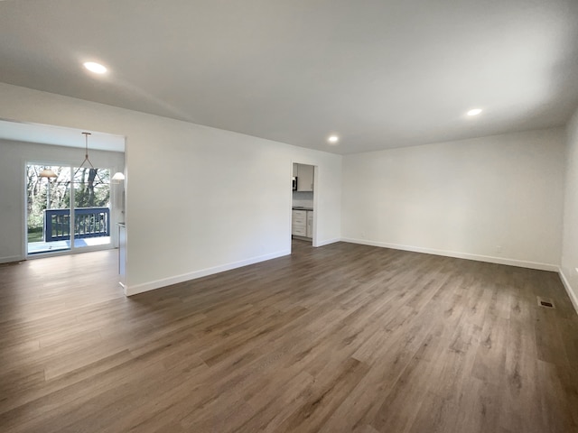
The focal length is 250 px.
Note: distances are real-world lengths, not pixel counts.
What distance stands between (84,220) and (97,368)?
5.98 m

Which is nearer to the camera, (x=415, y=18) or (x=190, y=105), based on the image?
(x=415, y=18)

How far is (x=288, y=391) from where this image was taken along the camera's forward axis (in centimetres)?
171

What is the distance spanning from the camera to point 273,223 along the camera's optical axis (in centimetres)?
537

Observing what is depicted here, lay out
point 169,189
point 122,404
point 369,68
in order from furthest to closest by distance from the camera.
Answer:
point 169,189 → point 369,68 → point 122,404

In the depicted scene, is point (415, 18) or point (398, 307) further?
point (398, 307)

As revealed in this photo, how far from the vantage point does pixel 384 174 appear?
648 centimetres

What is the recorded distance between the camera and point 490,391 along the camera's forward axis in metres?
1.73

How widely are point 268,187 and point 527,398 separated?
4.49 metres

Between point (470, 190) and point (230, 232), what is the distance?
198 inches

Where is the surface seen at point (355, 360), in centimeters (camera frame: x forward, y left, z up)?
(206, -56, -121)

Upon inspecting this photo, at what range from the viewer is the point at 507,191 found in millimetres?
4801

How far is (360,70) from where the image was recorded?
2.29 metres

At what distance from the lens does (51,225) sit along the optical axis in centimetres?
596

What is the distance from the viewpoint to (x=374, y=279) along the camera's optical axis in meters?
4.07

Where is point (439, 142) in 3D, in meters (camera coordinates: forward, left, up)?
(5.52, -3.38, 1.65)

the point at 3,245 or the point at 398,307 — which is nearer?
the point at 398,307

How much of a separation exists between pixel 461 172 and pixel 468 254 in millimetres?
1778

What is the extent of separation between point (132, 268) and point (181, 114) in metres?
2.27

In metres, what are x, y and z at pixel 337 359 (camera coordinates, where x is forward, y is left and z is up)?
(2.06, -0.41, -1.20)

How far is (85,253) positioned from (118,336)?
507cm

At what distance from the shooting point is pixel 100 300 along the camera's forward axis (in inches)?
128

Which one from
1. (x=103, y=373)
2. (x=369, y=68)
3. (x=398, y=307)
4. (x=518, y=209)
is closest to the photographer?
(x=103, y=373)
